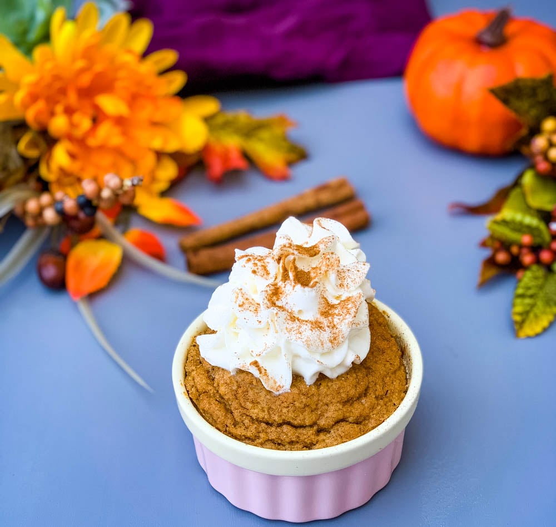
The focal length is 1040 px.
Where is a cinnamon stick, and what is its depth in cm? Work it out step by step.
Location: (267, 239)
Opposite edges: (188, 264), (365, 209)
Span in the image = sqrt((365 - 188)^2 + (264 - 209)^2) = 185 px
Actual span ≈ 8.8 cm
Depth = focal length * actual span / span in the image = 1040 * 8.8 / 185 = 49.5 cm
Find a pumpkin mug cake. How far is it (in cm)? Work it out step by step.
Location: (299, 378)
Opposite edges: (292, 520), (303, 224)
Span in the image = sqrt((303 - 292)^2 + (520 - 224)^2) = 296 px
Actual span ≈ 10.1 cm
Depth = focal length * actual span / span in the image = 1040 * 10.1 / 296 = 35.5 cm
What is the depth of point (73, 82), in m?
0.480
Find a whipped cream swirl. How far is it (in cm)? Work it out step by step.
Location: (292, 308)
Opposite edges: (223, 368), (358, 249)
Span in the image = sqrt((358 - 223)^2 + (368 - 249)^2) = 180 px
Actual span ≈ 6.2 cm
Depth = focal length * actual span / span in the image = 1040 * 6.2 / 180 = 35.8 cm
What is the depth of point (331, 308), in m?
0.359
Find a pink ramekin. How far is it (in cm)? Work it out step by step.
Location: (301, 469)
Opposite edges: (200, 464), (403, 438)
Span in the image = sqrt((403 - 200)^2 + (464 - 438)^2) = 205 px
Actual span ≈ 6.9 cm
Depth = focal length * actual span / span in the image = 1040 * 6.9 / 205 = 35.0 cm
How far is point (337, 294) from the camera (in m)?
0.364
